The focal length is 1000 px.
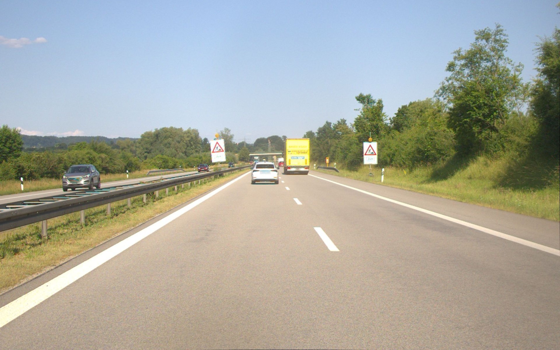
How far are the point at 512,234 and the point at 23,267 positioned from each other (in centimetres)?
1036

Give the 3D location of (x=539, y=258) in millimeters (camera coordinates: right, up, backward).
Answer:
(4032, -1332, -15439)

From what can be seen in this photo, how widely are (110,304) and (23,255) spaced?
18.1ft

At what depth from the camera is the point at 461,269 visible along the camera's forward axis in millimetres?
13983

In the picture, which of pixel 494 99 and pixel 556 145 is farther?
pixel 494 99

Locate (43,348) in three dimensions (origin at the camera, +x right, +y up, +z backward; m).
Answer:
(-1.86, -1.40, -7.95)

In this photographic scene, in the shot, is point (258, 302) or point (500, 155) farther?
point (500, 155)

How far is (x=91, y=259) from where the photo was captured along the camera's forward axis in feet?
48.9

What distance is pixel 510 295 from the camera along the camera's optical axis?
36.9 ft

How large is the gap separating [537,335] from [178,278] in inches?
213

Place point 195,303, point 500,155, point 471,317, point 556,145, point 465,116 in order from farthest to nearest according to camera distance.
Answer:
point 465,116 → point 500,155 → point 556,145 → point 195,303 → point 471,317

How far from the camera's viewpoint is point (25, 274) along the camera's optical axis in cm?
1295

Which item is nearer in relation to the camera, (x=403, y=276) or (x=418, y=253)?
(x=403, y=276)

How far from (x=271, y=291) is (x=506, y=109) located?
47.0 m

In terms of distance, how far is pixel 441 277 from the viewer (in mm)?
12998

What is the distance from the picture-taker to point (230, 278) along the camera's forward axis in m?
12.7

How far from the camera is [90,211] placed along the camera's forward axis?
922 inches

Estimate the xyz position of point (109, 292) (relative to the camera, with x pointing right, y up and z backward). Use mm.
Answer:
(-1909, -1367, -11318)

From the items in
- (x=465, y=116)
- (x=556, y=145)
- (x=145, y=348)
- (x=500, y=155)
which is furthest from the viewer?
(x=465, y=116)

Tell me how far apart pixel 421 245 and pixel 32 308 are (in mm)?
9160

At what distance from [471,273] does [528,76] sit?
4467 cm

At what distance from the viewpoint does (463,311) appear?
10.1 metres

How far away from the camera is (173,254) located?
15833mm
